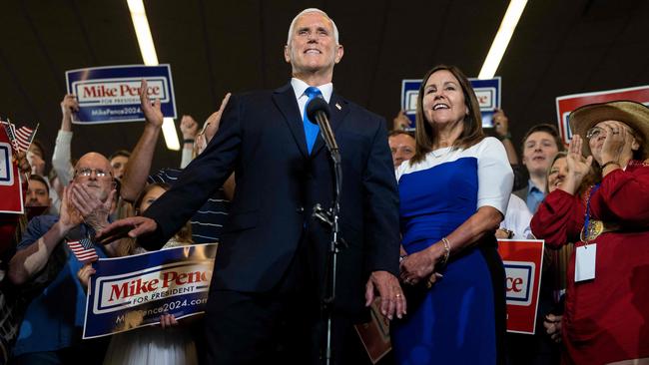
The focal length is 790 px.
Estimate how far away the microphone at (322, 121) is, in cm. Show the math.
Edge pixels: (314, 96), (335, 158)
Physical size parallel to the image plane ≈ 18.8 cm
Size in pixels = √((335 − 314)² + (158 − 96)²) = 65 px
Depth = focal length × physical size ÷ size in pixels = 790 × 18.8 ÷ 65 = 228.5 cm
